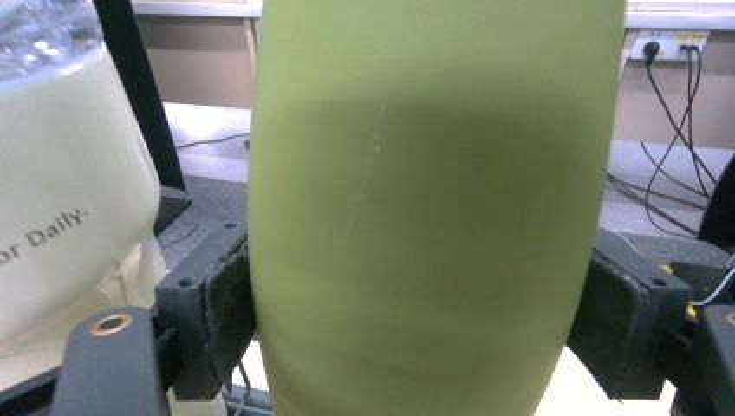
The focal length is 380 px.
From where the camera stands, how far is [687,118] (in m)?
1.16

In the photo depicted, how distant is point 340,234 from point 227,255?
31 mm

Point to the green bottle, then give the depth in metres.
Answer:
(434, 215), 0.056 metres

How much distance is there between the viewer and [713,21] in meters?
1.01

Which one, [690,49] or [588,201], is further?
[690,49]

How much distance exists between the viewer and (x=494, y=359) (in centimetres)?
6.5

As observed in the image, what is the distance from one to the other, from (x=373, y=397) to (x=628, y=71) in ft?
4.65

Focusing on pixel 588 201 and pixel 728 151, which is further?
pixel 728 151

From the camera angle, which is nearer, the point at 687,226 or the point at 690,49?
the point at 690,49

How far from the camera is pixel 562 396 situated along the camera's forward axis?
256mm

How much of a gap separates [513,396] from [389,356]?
27 millimetres

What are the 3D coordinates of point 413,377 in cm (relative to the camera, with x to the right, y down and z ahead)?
(0.8, 2.9, 6.6)

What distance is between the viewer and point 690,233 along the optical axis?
1.34 metres

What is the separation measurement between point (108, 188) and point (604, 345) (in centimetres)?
12.4

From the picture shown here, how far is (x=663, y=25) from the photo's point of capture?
104.3 centimetres

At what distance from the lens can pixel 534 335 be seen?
6.6 cm

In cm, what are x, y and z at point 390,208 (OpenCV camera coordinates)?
(0.4, 0.0, 5.6)

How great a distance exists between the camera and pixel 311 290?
2.52 inches
